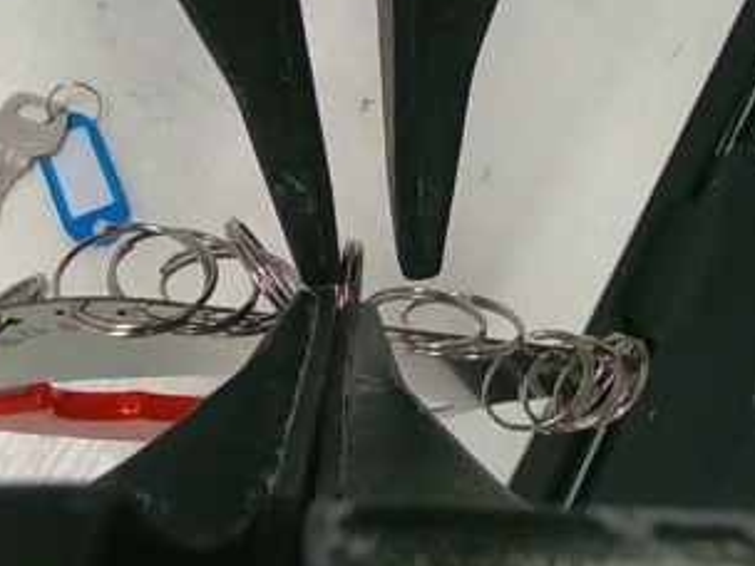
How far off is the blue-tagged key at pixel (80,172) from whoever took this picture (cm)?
32.7 centimetres
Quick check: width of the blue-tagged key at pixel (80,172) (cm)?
2.3 centimetres
